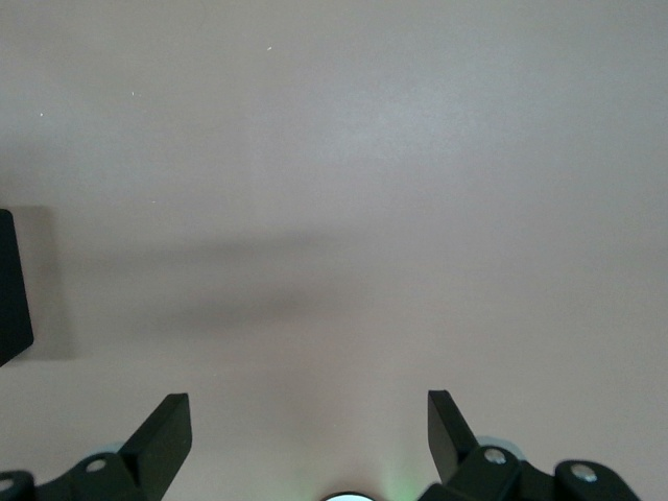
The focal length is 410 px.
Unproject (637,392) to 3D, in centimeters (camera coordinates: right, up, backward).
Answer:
(48.9, -22.9, -65.0)

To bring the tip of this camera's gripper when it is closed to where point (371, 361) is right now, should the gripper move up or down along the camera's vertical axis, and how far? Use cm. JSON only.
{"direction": "down", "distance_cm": 11.7}

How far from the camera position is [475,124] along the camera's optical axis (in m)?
0.572

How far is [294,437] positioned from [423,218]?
1.396ft

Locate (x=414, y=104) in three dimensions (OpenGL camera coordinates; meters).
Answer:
(0.110, 0.208, -0.569)

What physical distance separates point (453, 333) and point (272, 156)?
39.0 cm

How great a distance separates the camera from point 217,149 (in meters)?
0.589

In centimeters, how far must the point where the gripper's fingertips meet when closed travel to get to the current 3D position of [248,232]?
47.5

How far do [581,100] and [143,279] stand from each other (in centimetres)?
70.0

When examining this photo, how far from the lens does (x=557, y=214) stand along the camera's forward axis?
1.952 ft

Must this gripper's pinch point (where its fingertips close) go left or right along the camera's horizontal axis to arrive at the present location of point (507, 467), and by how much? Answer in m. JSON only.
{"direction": "right", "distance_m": 0.053}

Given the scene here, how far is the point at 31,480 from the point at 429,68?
1.937 feet

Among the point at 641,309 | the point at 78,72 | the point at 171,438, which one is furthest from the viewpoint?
the point at 641,309

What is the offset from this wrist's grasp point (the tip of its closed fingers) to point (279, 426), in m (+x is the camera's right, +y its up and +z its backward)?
(-0.086, -0.235, -0.518)

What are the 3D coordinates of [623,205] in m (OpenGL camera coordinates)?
(0.423, 0.069, -0.589)

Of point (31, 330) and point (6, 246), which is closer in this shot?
point (6, 246)

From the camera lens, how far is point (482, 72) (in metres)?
0.557

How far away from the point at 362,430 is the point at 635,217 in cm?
53.9

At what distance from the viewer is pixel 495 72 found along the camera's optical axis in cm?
55.7

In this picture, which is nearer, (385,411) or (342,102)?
(342,102)

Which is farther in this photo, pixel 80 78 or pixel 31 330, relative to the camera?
pixel 31 330

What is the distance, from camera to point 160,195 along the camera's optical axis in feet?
1.985

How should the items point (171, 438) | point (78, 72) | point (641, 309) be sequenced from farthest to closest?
point (641, 309) → point (78, 72) → point (171, 438)

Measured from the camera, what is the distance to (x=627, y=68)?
0.551m

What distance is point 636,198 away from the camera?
58.7cm

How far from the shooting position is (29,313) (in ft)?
2.112

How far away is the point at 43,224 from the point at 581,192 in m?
0.815
